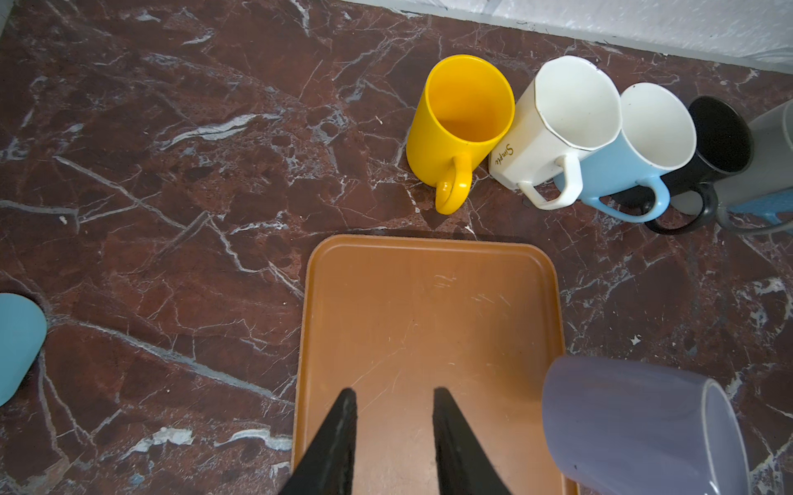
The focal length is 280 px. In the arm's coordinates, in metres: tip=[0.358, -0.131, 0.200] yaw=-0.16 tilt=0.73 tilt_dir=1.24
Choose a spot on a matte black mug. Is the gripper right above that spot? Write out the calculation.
Matte black mug: at (698, 177)
Going straight down, the gripper lands at: (364, 352)
Gap right in the image ≈ 0.327 m
Gap up in the image ≈ 0.156 m
Image right, in the arm's axes = (cos(yaw), sin(yaw)) = (cos(-0.16), sin(-0.16)) = (0.987, -0.159)
Image up, in the arm's axes = (-sin(yaw), cos(yaw)) = (0.159, 0.987)
Move = gap right · image right + gap up · image up = 0.327 · (0.987, -0.159) + 0.156 · (0.159, 0.987) = (0.348, 0.102) m
Target = tip + move = (0.358, -0.131) + (0.348, 0.102) = (0.706, -0.029) m
Length of the move = √(0.348² + 0.102²) = 0.363 m
Lined up (within 0.02 m)? 0.363 ≥ 0.02, so no
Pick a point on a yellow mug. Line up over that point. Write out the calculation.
Yellow mug: at (464, 117)
Going straight down, the gripper lands at: (364, 352)
Gap right in the image ≈ 0.101 m
Gap up in the image ≈ 0.227 m
Image right, in the arm's axes = (cos(yaw), sin(yaw)) = (cos(-0.16), sin(-0.16)) = (0.987, -0.159)
Image up, in the arm's axes = (-sin(yaw), cos(yaw)) = (0.159, 0.987)
Move = gap right · image right + gap up · image up = 0.101 · (0.987, -0.159) + 0.227 · (0.159, 0.987) = (0.136, 0.208) m
Target = tip + move = (0.358, -0.131) + (0.136, 0.208) = (0.494, 0.077) m
Length of the move = √(0.136² + 0.208²) = 0.249 m
Lined up to begin with (within 0.02 m)? 0.249 ≥ 0.02, so no
